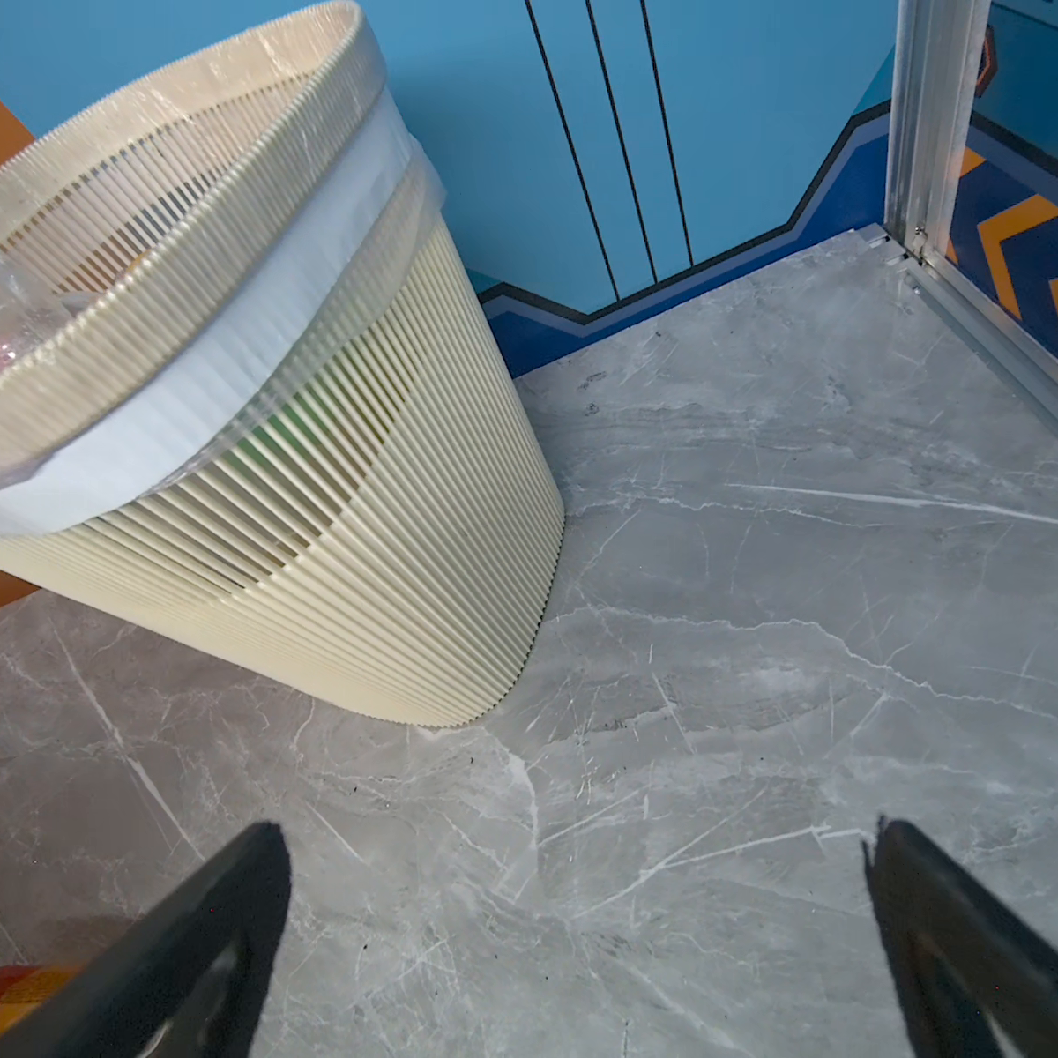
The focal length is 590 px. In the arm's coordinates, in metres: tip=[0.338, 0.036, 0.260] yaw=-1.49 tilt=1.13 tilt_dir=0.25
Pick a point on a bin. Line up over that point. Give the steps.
Bin: pixel (253, 465)
Where the gripper would land: (744, 936)
Error right in the image ≈ -0.117 m
Error up in the image ≈ 0.118 m
Image right, in the arm's axes = (cos(yaw), sin(yaw)) = (cos(-1.49), sin(-1.49)) = (0.081, -0.997)
Image up, in the arm's axes = (-sin(yaw), cos(yaw)) = (0.997, 0.081)
Move = error right · image right + error up · image up = -0.117 · (0.081, -0.997) + 0.118 · (0.997, 0.081) = (0.108, 0.126) m
Goal = tip + move = (0.338, 0.036) + (0.108, 0.126) = (0.446, 0.162) m
Length of the move = √(0.108² + 0.126²) = 0.166 m
Already lined up (within 0.02 m)? 0.166 ≥ 0.02, so no
